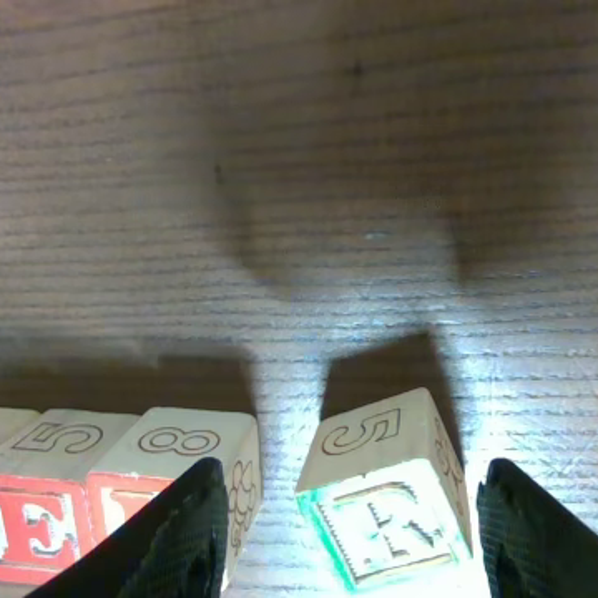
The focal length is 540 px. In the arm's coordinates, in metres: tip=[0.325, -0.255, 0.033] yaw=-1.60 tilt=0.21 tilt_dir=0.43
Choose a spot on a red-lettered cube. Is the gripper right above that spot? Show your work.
Red-lettered cube: at (24, 484)
Where the gripper would land: (353, 424)
Error right in the picture ≈ -0.073 m
Error up in the picture ≈ -0.014 m
Picture right, in the arm's axes = (cos(yaw), sin(yaw)) = (cos(-1.60), sin(-1.60)) = (-0.029, -1.000)
Picture up, in the arm's axes = (-sin(yaw), cos(yaw)) = (1.000, -0.029)
Move = error right * picture right + error up * picture up = -0.073 * (-0.029, -1.000) + (-0.014) * (1.000, -0.029) = (-0.012, 0.073) m
New position = tip + move = (0.325, -0.255) + (-0.012, 0.073) = (0.313, -0.182) m
Length of the move = sqrt((-0.012)^2 + 0.073^2) = 0.074 m
Lined up (within 0.02 m)? 0.074 >= 0.02, so no
